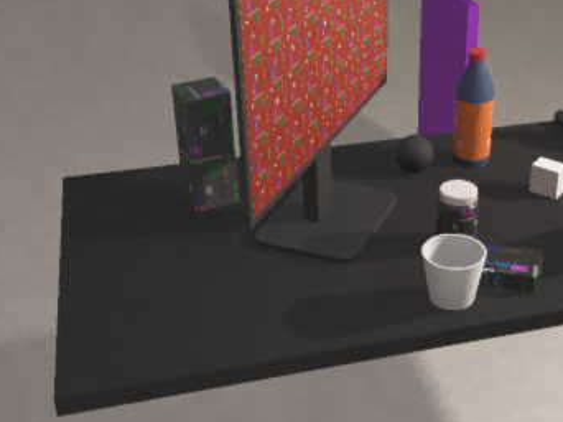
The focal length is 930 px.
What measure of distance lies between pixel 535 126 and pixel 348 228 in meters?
0.529

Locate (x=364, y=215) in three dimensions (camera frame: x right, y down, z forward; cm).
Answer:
(13.3, 0.6, 148.9)

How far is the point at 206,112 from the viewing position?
146.3cm

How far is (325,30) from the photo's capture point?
1.330 m

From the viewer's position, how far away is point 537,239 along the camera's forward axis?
4.654 ft

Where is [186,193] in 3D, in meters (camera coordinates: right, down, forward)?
(-0.153, -0.029, 1.571)

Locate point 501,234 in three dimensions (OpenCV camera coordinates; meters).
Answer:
(0.343, 0.038, 1.436)

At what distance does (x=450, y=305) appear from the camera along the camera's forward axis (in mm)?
1274

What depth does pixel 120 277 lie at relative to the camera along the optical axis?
1.393 meters

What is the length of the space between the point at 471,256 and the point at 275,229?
323 millimetres

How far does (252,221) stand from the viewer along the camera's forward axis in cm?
122.9

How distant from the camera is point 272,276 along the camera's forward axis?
1.375 metres

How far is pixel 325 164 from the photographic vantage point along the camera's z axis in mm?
1456

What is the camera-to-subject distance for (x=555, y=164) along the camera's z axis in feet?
4.982
